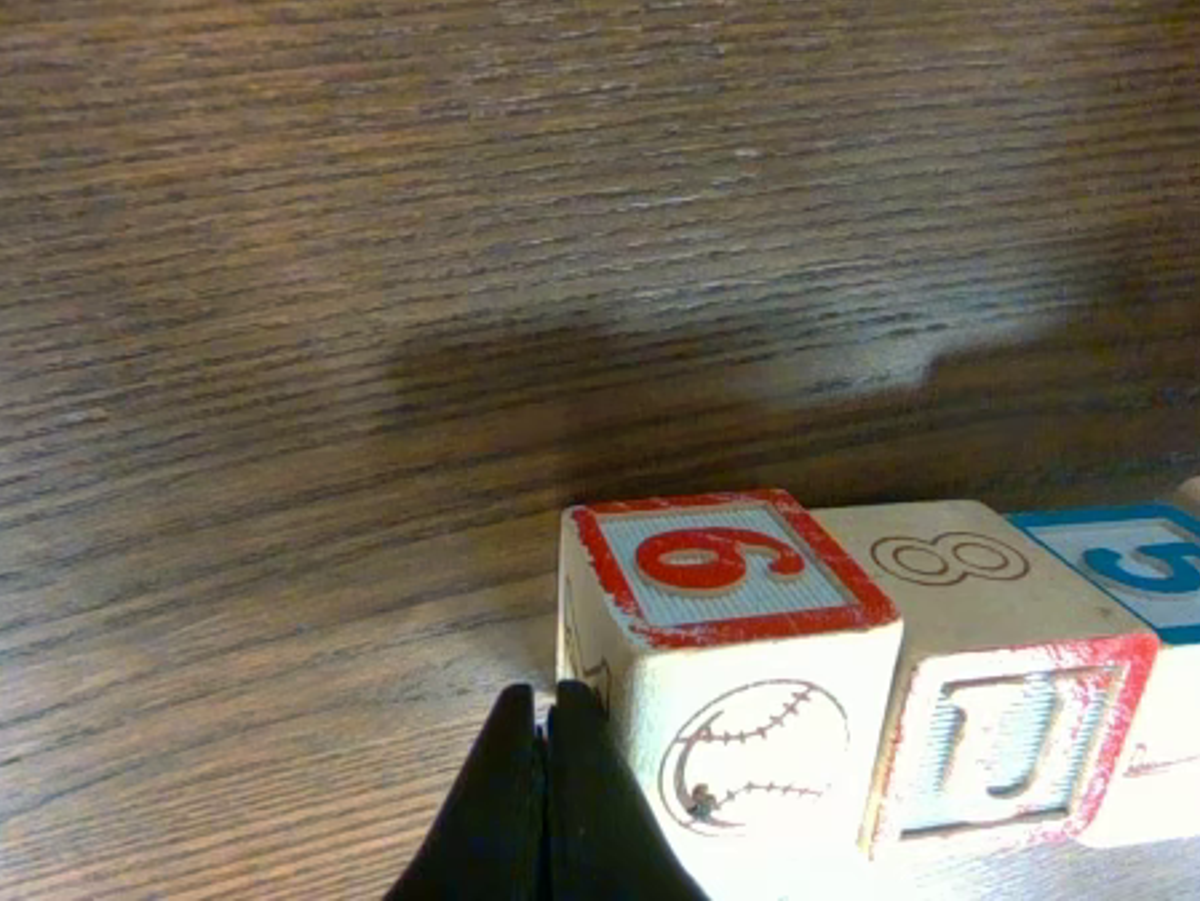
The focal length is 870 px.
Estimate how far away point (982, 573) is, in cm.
9.9
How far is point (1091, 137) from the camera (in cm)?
10.8
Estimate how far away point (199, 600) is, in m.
0.095
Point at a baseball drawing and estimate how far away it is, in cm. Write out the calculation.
Location: (752, 763)
Edge pixels: (660, 782), (849, 734)
Apparent size = sqrt((849 - 660)^2 + (782 - 734)^2) = 195 px
Actual size: about 2.0 cm
Depth = focal length * actual size / apparent size = 870 * 2.0 / 195 = 8.9 cm
